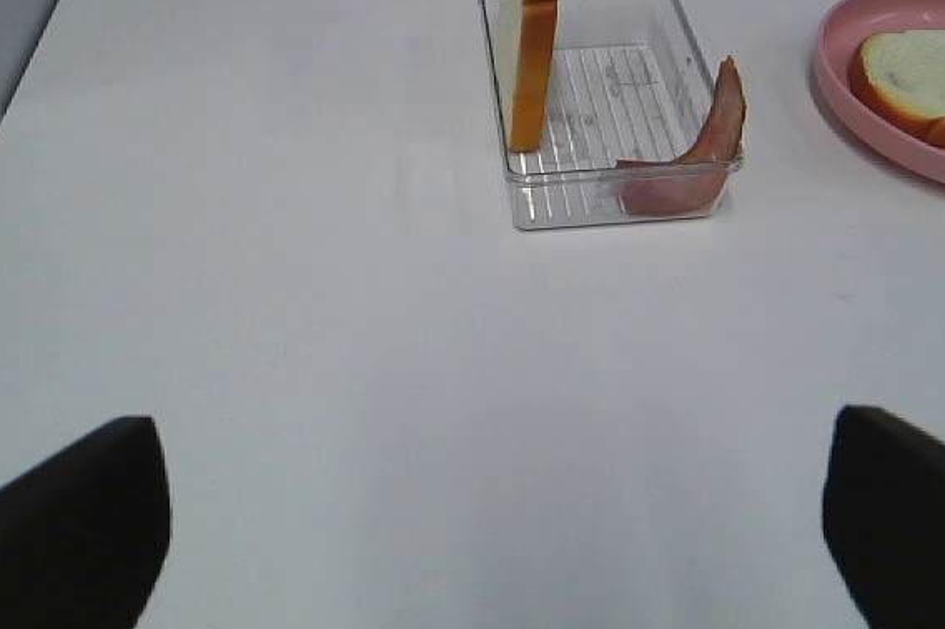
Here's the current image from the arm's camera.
<question>how far ahead along the gripper direction is the white bread slice at (x=523, y=40)
(in cm)</question>
<answer>37.6cm.</answer>
<question>What is the two-direction offset between the gripper axis and the white bread slice at (x=523, y=40)? (in cm)</question>
<answer>Right by 2.1cm, up by 2.0cm.</answer>
